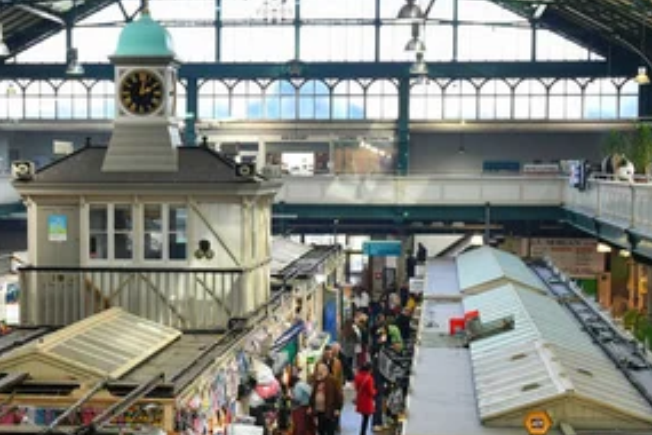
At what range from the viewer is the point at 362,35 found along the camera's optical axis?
2055 inches

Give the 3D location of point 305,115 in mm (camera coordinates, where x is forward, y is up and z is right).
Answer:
(53166, 3908, -800)

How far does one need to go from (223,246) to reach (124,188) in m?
1.58

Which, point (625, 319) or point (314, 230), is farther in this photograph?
point (314, 230)

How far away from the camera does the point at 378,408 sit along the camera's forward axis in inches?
1001

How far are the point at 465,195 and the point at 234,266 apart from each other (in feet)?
69.0

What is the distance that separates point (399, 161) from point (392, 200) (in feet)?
43.4

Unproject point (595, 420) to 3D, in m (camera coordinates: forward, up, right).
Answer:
(10.67, -1.57, 2.09)

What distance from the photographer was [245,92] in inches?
2097

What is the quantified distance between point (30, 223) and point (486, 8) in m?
34.7

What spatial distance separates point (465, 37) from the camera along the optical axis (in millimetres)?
51622

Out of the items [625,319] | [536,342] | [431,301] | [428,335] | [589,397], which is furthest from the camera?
[625,319]

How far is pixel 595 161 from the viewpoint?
5222 centimetres

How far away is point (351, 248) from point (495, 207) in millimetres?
11884

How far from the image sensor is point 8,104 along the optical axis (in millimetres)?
54702

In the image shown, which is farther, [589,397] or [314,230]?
[314,230]

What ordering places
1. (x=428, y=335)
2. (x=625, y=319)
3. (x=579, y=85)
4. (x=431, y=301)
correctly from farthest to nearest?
1. (x=579, y=85)
2. (x=625, y=319)
3. (x=431, y=301)
4. (x=428, y=335)

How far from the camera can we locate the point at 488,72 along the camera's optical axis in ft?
169

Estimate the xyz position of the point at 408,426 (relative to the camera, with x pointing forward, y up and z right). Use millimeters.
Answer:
(10483, -1600, 630)

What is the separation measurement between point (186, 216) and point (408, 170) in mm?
34132

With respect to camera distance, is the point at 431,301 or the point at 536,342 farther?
the point at 431,301

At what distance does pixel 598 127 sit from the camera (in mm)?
51845

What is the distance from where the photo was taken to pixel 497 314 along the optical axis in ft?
59.4
